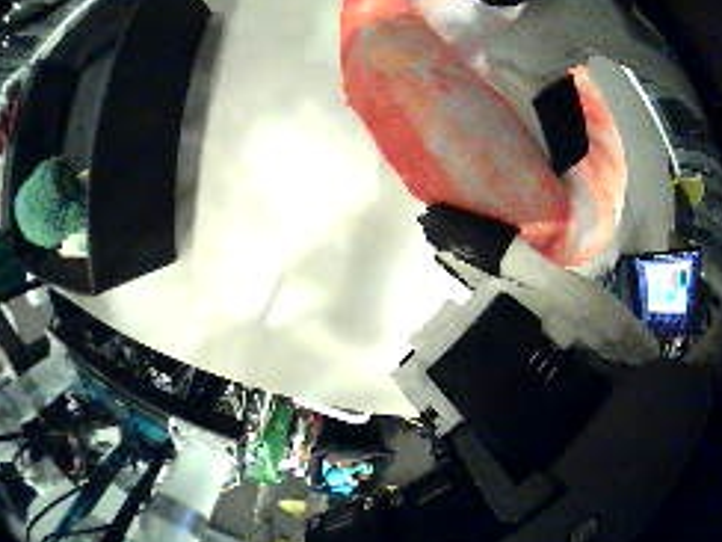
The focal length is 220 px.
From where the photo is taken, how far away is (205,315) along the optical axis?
272mm

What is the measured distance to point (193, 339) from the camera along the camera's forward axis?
281 millimetres

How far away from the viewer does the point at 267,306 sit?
27.5 cm

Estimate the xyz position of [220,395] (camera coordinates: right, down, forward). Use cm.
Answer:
(-43.5, 40.7, 56.9)

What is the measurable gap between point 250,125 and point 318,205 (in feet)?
0.429

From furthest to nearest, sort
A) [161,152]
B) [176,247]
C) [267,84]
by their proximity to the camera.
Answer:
[176,247], [267,84], [161,152]

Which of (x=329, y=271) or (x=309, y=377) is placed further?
(x=309, y=377)

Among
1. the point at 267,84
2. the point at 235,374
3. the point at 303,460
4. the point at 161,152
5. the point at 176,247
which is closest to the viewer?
the point at 161,152

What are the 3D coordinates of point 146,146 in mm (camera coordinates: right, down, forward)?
(-223, -136, 148)

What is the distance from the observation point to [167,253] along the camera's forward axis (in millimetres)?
223

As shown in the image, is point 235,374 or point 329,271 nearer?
point 329,271

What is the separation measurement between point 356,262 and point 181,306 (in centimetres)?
26.8

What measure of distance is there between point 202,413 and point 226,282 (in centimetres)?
26.9

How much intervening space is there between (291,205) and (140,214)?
176 millimetres

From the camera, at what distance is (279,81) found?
0.665ft

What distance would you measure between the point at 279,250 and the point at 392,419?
54.47 inches

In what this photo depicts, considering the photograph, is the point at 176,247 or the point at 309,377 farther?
the point at 309,377

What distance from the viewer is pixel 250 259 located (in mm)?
256

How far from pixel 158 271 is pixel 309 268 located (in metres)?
0.237

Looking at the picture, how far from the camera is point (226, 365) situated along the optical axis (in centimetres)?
29.7

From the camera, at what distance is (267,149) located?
0.736 ft

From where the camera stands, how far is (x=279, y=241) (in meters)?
0.254

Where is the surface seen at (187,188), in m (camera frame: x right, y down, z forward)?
(-0.220, -0.109, 0.224)
